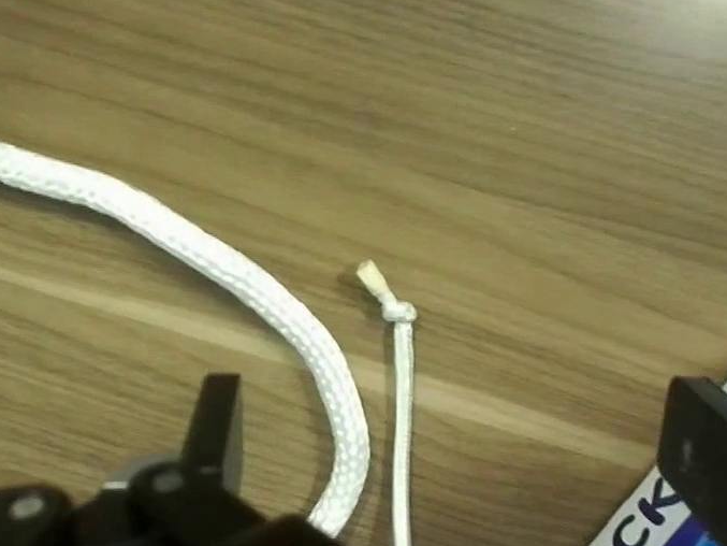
Tell me the distance from the viewpoint to the spot at pixel (x=44, y=406). In mm, please. Return JSON.
=> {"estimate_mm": 298}
Tell me the distance from the viewpoint to the spot at pixel (x=208, y=192). In mm, please. Return JSON.
=> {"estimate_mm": 289}
Tell me the distance from the viewpoint to the spot at pixel (x=716, y=469). In mm, please. Return JSON.
=> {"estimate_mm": 145}
Tell me the distance from the viewpoint to the spot at pixel (x=128, y=394). In mm, please. Return JSON.
=> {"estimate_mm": 300}
Tell me the distance from the viewpoint to the spot at pixel (x=108, y=14). In mm, please. Return JSON.
=> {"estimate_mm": 274}
